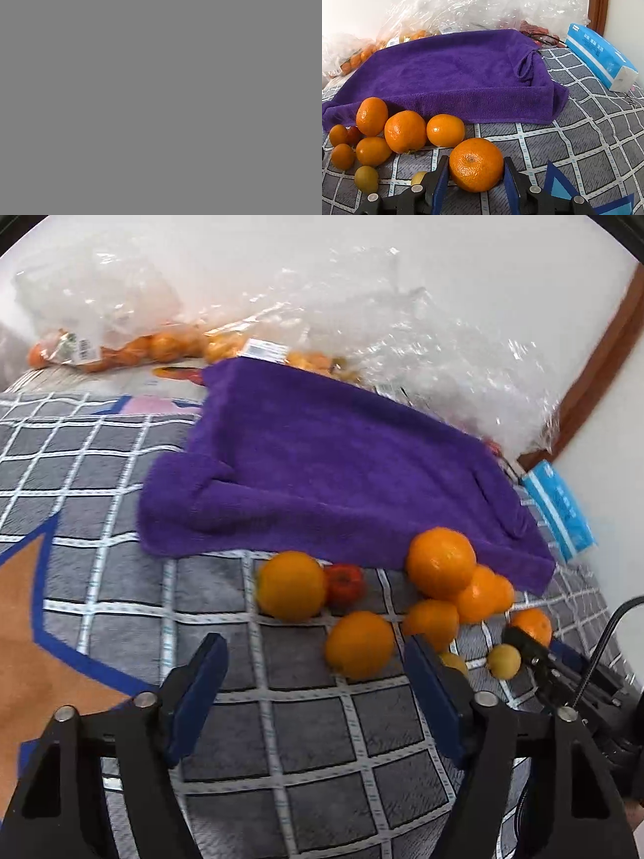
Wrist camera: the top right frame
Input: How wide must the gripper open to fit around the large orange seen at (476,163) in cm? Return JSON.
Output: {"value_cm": 3.9}
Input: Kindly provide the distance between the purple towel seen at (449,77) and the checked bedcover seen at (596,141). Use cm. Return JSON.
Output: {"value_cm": 20.6}
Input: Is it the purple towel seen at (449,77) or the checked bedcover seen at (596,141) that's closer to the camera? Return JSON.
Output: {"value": "checked bedcover"}
